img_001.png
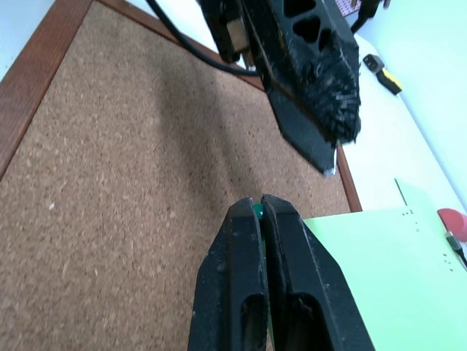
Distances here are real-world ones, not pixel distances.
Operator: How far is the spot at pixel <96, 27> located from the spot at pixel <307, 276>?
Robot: 8.4 inches
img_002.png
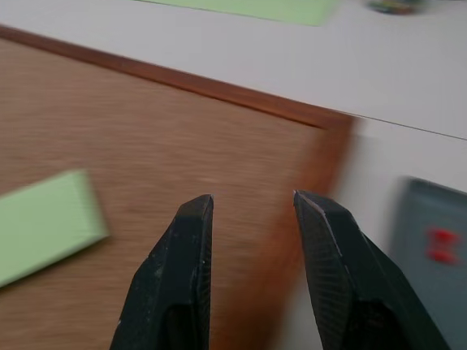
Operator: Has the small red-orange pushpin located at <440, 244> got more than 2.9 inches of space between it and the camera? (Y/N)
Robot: Y
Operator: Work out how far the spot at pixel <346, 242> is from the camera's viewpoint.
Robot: 2.7 inches
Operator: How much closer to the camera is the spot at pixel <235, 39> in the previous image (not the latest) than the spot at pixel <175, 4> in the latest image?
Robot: 9.4 inches
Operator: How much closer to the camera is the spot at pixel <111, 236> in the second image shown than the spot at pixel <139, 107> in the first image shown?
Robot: 2.1 inches
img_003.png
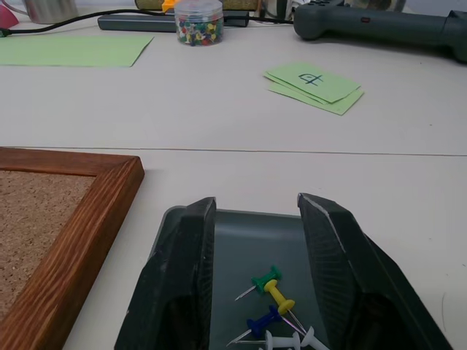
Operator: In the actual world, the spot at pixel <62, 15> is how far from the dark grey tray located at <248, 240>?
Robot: 18.8 inches
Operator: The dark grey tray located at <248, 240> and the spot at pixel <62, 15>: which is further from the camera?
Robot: the spot at pixel <62, 15>
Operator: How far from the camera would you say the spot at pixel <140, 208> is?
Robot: 6.4 inches
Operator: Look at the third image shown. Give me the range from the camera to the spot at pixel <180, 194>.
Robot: 6.7 inches
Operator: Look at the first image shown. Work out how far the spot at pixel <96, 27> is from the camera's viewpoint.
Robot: 7.8 inches
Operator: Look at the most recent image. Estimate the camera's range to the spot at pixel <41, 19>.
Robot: 16.7 inches
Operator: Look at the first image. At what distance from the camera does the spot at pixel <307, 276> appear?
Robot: 2.4 inches
